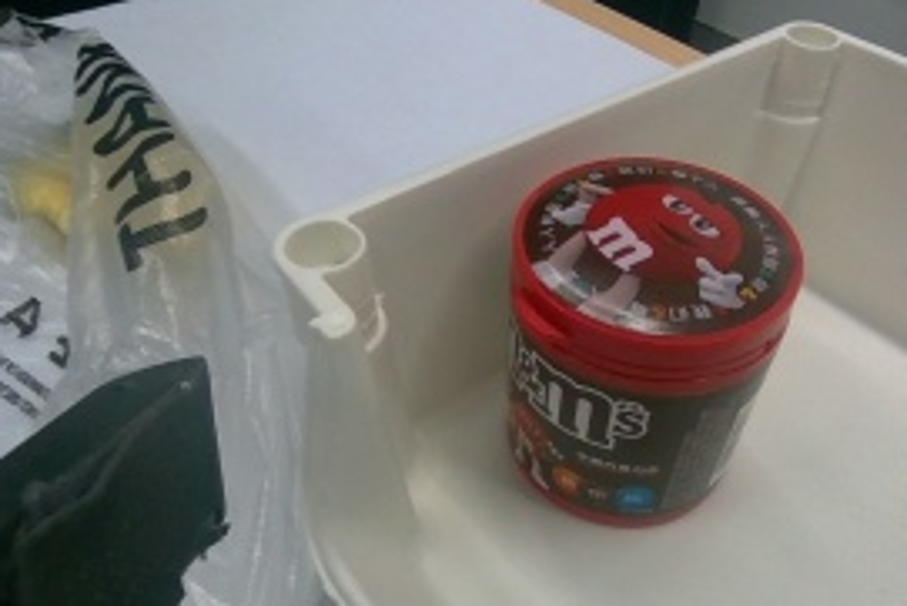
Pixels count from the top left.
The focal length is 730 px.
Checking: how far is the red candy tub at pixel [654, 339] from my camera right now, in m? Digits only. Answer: 0.142
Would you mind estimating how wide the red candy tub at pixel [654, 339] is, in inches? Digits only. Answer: 2.2
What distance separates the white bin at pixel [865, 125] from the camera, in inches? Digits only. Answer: 9.0
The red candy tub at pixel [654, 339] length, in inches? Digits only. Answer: 3.6
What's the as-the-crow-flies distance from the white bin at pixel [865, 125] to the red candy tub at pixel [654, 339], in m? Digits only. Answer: 0.139
